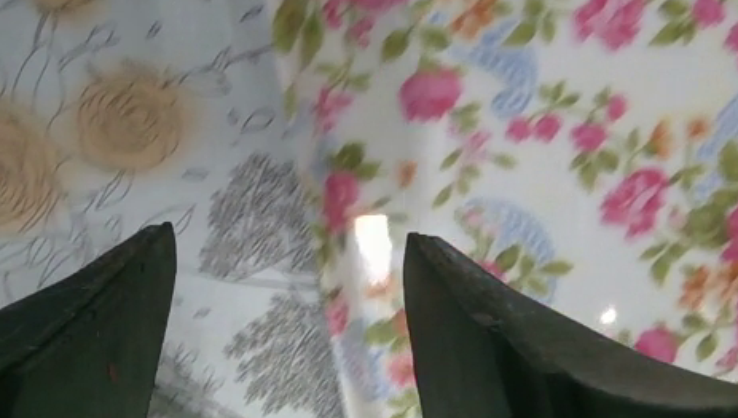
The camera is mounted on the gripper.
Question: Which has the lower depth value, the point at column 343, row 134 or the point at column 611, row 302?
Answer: point at column 343, row 134

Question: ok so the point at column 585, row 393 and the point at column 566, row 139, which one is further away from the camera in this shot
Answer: point at column 566, row 139

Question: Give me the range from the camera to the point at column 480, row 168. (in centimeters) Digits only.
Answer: 19.2

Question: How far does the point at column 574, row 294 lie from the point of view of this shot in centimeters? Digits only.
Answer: 21.0

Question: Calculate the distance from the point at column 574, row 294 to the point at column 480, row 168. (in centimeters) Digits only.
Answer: 5.0

